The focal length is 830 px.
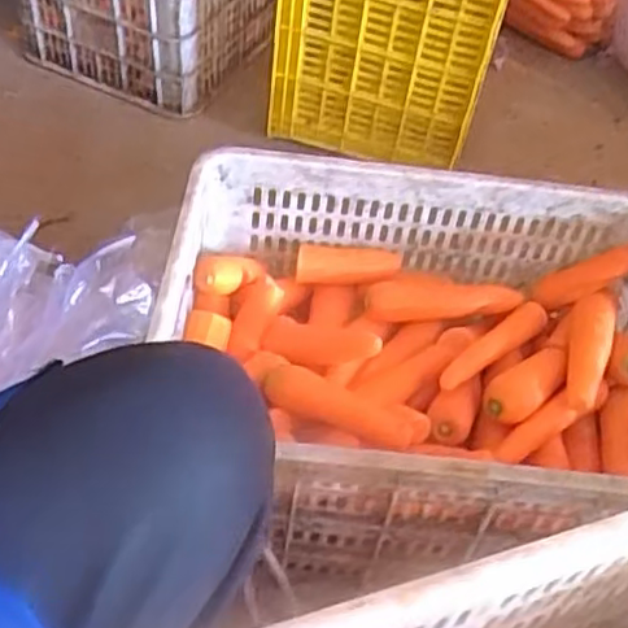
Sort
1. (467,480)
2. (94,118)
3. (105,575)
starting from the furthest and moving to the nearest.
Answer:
(94,118), (467,480), (105,575)

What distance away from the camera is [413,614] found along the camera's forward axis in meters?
0.560

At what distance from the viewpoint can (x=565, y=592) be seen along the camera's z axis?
0.644 m

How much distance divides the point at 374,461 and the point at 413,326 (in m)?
0.283

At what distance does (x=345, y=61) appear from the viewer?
113.0cm

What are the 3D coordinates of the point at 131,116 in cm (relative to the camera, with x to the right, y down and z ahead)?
(-29.8, -32.3, 132.8)

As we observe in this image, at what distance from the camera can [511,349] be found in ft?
2.960

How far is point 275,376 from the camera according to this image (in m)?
0.790

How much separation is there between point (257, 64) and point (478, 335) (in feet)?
2.432

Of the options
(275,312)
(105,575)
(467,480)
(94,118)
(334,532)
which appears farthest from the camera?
(94,118)

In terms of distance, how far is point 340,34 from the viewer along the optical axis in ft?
3.615

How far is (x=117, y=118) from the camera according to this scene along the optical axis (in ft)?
4.375

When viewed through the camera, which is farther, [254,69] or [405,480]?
[254,69]

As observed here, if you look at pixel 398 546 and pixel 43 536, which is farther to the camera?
pixel 398 546

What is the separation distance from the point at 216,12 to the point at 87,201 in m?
0.378

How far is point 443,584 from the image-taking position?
1.836 feet

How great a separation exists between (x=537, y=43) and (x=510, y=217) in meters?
0.750

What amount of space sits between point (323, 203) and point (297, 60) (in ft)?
1.142

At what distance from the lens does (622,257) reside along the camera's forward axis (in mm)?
936

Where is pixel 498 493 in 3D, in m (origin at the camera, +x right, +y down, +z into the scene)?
(0.150, 0.144, 0.692)

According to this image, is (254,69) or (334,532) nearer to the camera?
(334,532)

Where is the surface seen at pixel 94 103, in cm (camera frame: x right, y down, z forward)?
(-36.5, -34.9, 134.8)

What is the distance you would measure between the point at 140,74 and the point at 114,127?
0.107m
